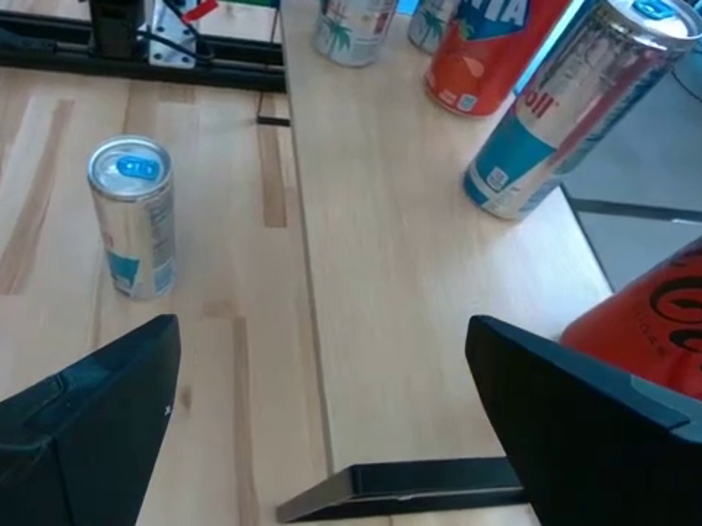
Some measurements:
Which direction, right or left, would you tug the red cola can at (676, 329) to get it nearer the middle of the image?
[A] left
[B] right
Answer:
A
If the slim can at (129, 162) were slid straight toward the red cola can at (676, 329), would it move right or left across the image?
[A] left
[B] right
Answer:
B
